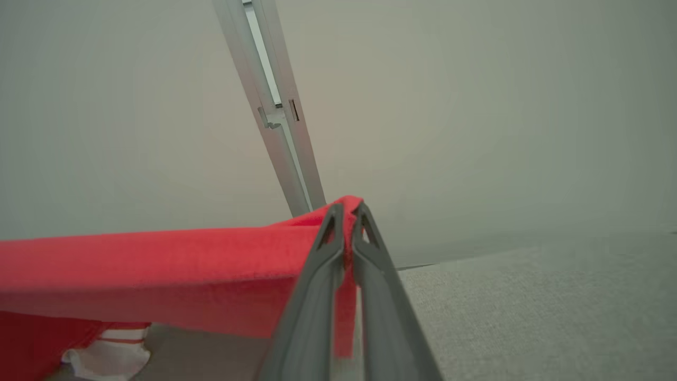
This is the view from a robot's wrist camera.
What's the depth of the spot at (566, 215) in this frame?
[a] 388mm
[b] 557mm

[b]

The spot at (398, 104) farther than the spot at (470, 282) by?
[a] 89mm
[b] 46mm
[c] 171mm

[c]

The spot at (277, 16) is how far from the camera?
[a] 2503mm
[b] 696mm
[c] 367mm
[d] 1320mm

[c]

